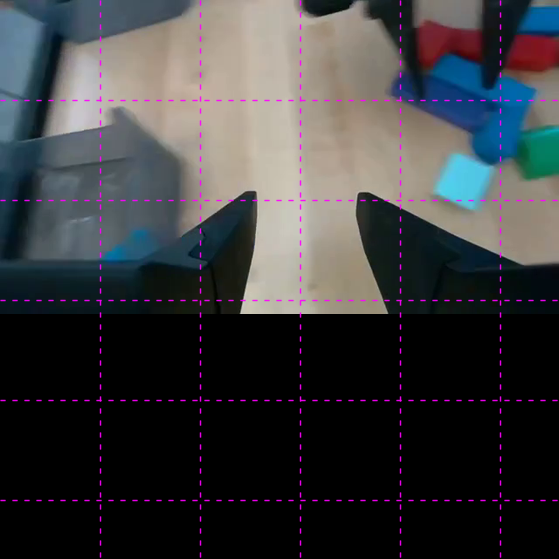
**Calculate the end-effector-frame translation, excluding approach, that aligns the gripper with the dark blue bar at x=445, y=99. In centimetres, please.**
right by 12.6 / up by 2.3

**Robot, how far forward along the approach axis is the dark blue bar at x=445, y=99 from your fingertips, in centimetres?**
14.0

